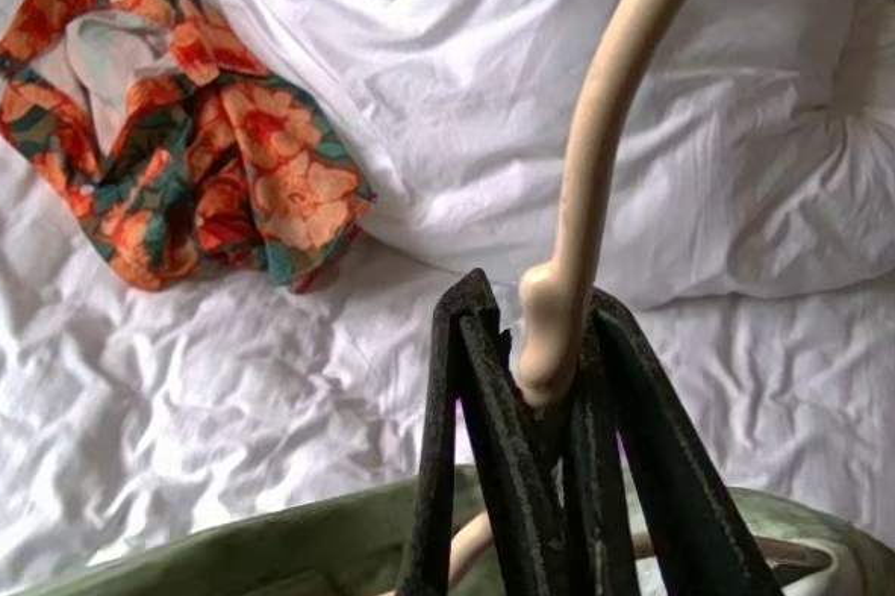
How wide must the gripper open to fit around the orange patterned garment at column 180, row 142? Answer: 22.8 centimeters
